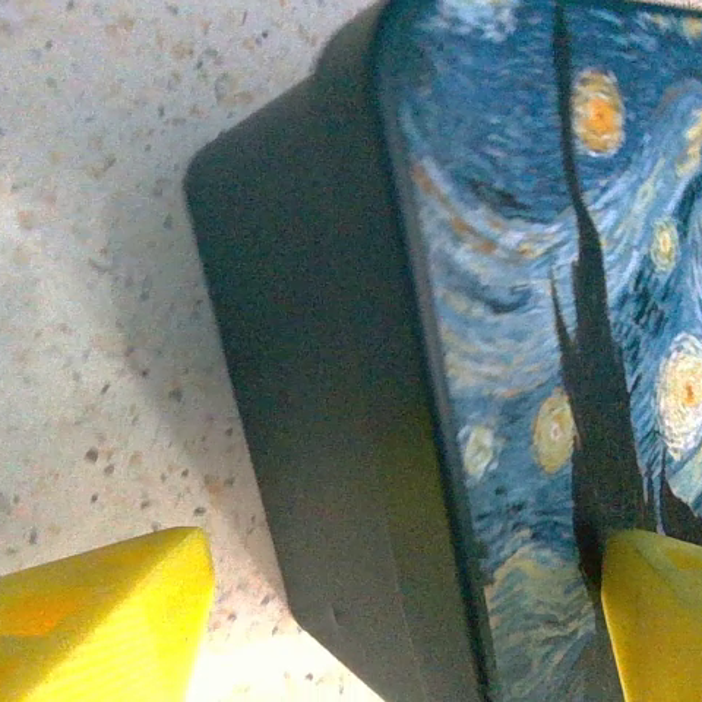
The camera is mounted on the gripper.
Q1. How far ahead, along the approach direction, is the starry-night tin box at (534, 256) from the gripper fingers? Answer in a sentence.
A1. The approach-axis offset between the TCP and the starry-night tin box at (534, 256) is 0.6 centimetres.

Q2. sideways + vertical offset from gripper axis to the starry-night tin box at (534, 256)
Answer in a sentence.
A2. In the end effector's frame, pointing the fingers straight at the starry-night tin box at (534, 256) calls for a shift of 1.7 centimetres right and 4.9 centimetres up.

